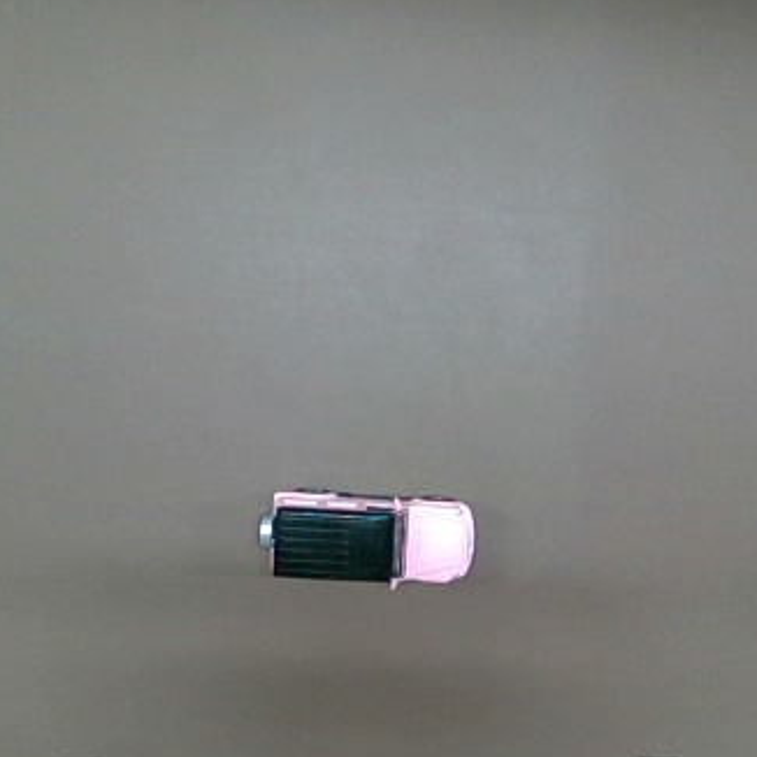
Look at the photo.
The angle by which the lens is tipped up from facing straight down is 1°.
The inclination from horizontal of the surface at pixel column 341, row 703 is 0°.
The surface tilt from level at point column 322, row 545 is 2°.
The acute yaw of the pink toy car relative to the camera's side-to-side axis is 4°.
